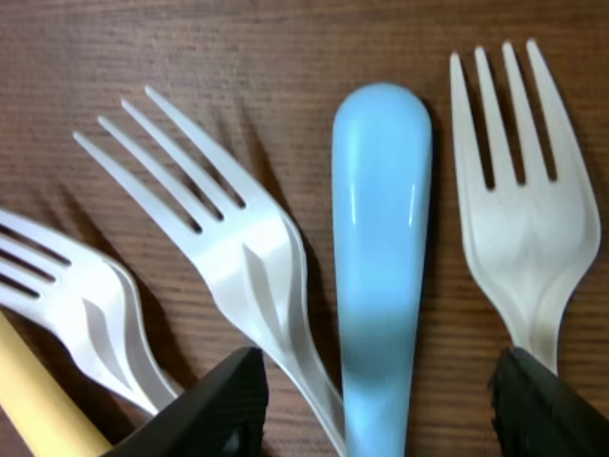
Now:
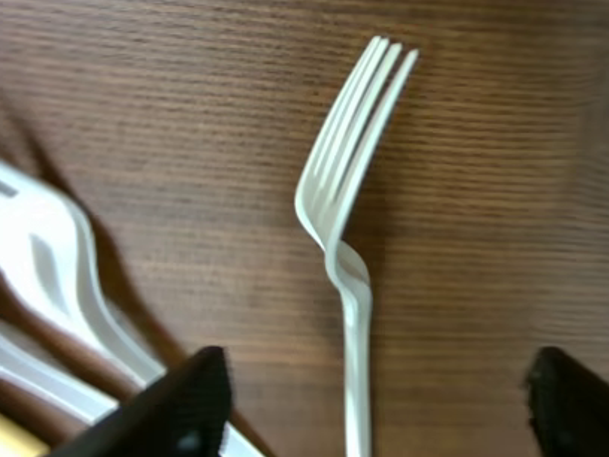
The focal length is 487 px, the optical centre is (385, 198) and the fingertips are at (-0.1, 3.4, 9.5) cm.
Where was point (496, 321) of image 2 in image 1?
out of view
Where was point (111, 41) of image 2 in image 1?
[299, 70]
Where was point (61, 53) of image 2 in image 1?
[261, 85]
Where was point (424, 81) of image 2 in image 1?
[592, 81]
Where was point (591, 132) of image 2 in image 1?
out of view
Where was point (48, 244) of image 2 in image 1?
[261, 258]
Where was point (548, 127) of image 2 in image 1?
out of view
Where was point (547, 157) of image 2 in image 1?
out of view
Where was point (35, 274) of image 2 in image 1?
[249, 288]
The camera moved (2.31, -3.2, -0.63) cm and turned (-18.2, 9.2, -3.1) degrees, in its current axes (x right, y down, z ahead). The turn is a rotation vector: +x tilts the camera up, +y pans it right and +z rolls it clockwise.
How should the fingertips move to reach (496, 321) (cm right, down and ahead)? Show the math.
Same point in image 1: out of view, so can't triangulate
Estimated depth ≈ 13.6 cm
Right of the camera = (x - centre x) × depth / focal length = (496 - 385) × 13.6 / 487 = 3.1 cm
Down from the camera = (y - centre y) × depth / focal length = (321 - 198) × 13.6 / 487 = 3.4 cm
Offset = (right, down, depth) - fingertips = (3.1, 3.4, 13.6) - (-0.1, 3.4, 9.5) = (3.2, 0.0, 4.1) cm
Would the fingertips close on that exact spot? no
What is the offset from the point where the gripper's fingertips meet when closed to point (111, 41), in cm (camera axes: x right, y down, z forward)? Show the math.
Same point in image 1: (299, 70)
Lens distortion: small
Corrected for the turn = (299, 70) rotated by (18.2, -9.2, 3.1) degrees = (207, -137)
Disparity in y = -137 - 41 = -178 px
Pixels from centre = -137 - 198 = -335 px
Depth = (focal length × move down - pixels from centre × move ahead) / disparity = (487 × (-3.2) - (-335) × (-0.63)) / (-178) = (-1558.4 - 211.05) / (-178) = -1769.45 / (-178) = 9.9 cm
Right of the camera = (x - centre x) × depth / focal length = (111 - 385) × 9.9 / 487 = -5.6 cm
Down from the camera = (y - centre y) × depth / focal length = (41 - 198) × 9.9 / 487 = -3.2 cm
Offset = (right, down, depth) - fingertips = (-5.6, -3.2, 9.9) - (-0.1, 3.4, 9.5) = (-5.5, -6.6, 0.4) cm
Would the fingertips close on that exact spot? no
